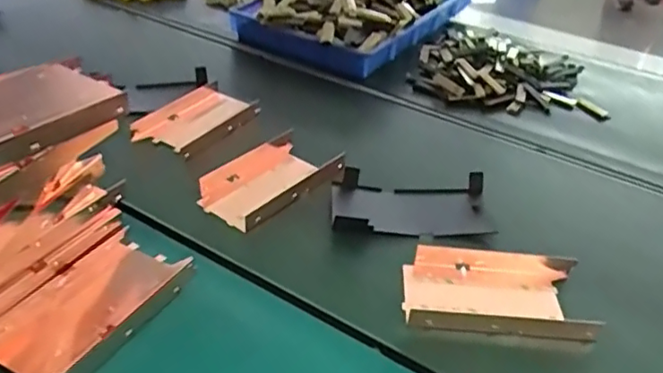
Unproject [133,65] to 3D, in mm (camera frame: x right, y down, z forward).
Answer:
(-352, -215, 1039)

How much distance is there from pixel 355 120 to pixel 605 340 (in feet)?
1.57

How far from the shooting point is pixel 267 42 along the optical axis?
915mm

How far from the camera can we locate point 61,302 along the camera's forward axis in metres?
0.51

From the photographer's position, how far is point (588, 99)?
0.86 metres

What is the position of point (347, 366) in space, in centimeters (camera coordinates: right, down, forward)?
(1.4, 15.7, 51.1)

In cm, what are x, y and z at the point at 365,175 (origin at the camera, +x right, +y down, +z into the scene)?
(5.8, -1.9, 100.8)

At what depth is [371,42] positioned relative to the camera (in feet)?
2.88

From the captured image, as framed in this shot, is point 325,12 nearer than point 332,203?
No

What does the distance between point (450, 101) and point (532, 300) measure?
0.37 meters

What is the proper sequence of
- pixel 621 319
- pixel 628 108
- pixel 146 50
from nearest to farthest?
pixel 621 319 < pixel 628 108 < pixel 146 50

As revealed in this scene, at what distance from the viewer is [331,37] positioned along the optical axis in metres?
0.88

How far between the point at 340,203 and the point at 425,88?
276mm

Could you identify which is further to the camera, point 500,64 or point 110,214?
point 500,64

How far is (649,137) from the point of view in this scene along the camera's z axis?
79.4 centimetres

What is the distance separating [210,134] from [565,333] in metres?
0.45

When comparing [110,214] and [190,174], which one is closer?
[110,214]

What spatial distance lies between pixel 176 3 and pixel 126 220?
2.092 feet

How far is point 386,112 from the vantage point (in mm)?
939

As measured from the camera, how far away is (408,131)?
982 millimetres

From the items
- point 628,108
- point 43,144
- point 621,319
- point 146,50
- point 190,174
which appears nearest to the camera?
point 43,144

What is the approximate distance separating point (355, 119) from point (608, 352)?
48.8 cm

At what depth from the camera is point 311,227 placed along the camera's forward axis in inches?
26.50
